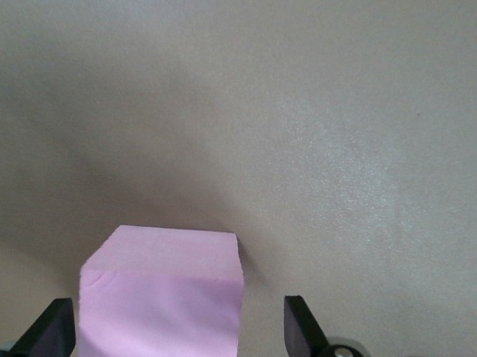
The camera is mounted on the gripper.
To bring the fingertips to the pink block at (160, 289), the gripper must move 0.5 centimeters left, 2.1 centimeters up and 3.2 centimeters back.
